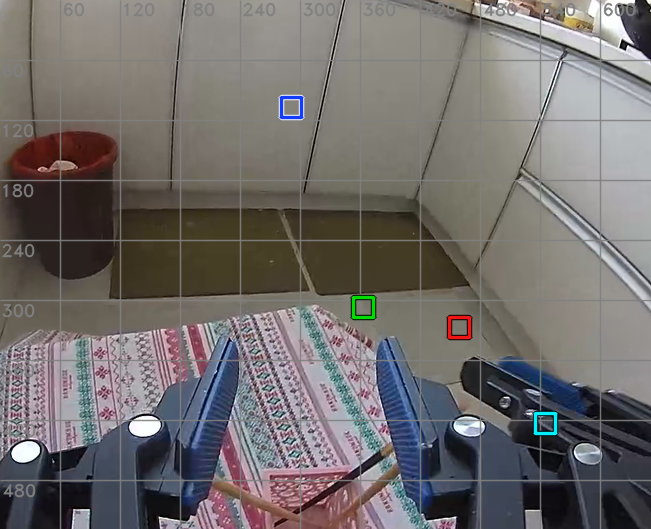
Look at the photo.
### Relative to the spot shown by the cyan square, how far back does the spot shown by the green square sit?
91.4 centimetres

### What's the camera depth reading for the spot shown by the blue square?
105.5 centimetres

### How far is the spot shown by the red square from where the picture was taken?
103.6 centimetres

